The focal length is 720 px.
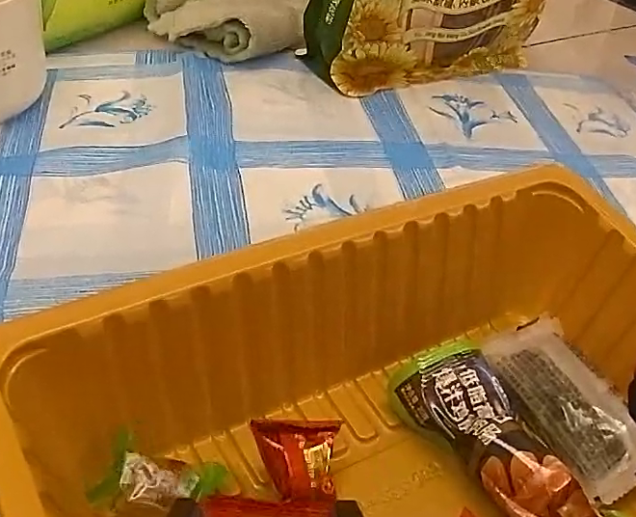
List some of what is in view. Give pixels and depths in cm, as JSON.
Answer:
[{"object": "orange tray", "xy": [491, 213], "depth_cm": 30.1}]

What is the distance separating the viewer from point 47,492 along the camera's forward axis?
0.187 metres

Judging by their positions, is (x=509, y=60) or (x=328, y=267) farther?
(x=509, y=60)

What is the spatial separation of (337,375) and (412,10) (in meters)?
0.267

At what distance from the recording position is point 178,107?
0.441m

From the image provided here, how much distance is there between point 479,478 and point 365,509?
4.6 cm

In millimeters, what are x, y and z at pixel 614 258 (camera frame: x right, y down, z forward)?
(131, -2, 299)

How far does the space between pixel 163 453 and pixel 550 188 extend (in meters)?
0.204

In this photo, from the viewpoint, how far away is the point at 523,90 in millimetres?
526

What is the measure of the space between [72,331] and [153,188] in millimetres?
169

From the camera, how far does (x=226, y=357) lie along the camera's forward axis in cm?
25.9

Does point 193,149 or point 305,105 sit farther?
point 305,105

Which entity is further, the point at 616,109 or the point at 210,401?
the point at 616,109

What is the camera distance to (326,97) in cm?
47.2

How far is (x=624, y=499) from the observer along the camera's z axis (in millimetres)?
269

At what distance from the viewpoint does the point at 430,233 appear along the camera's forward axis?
0.286 meters

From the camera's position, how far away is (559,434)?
269 millimetres

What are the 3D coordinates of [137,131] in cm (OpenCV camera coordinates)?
(-10.7, -7.7, 41.7)
